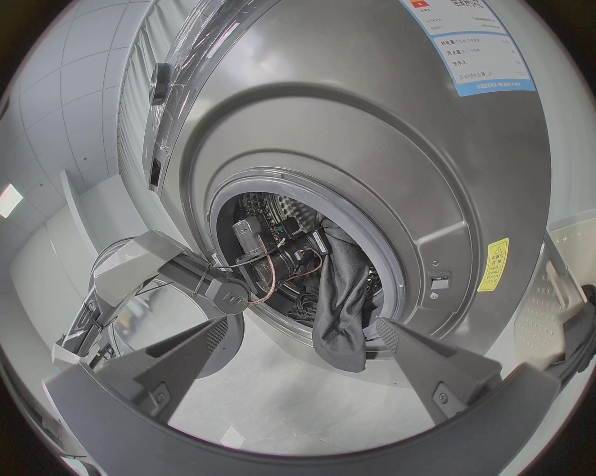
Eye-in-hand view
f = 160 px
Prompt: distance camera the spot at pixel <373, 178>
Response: 10.3 centimeters.

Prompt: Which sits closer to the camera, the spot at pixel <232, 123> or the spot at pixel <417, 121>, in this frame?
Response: The spot at pixel <417, 121>.

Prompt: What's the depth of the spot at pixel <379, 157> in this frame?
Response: 9.2 centimeters.

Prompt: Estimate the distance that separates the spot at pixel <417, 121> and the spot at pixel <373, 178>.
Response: 4.7 centimeters.

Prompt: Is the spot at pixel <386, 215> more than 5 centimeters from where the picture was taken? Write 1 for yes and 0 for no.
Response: 1

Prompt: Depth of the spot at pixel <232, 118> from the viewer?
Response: 12.2 centimeters.

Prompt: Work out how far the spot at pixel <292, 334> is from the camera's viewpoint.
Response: 37.3 centimeters.

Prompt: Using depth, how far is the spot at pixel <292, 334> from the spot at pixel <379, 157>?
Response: 41.8 centimeters.

